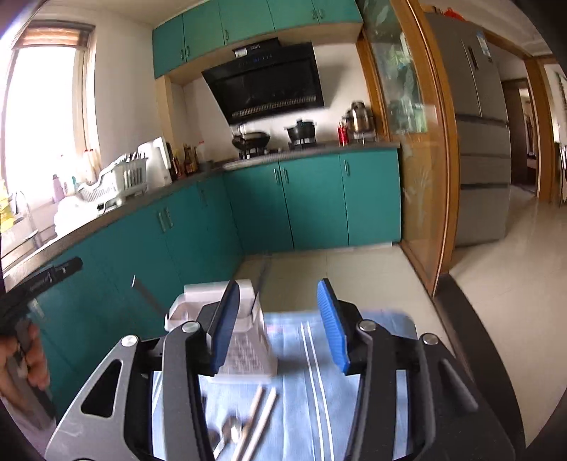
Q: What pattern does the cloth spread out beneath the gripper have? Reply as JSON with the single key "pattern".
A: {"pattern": "stripes"}
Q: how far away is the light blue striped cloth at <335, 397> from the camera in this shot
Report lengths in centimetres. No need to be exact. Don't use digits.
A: Twenty-six centimetres.
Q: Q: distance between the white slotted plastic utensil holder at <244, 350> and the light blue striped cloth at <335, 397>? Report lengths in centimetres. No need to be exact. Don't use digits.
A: Seventeen centimetres.
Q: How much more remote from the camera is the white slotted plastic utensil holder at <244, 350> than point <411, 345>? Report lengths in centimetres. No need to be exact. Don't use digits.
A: Twenty-two centimetres.
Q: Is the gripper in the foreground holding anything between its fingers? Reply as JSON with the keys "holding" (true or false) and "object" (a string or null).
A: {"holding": false, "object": null}
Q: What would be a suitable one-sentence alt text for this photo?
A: A black robotic gripper reaches towards utensils and a white plastic holder on a blue cloth in a kitchen with teal cabinets.
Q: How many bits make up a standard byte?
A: Eight bits
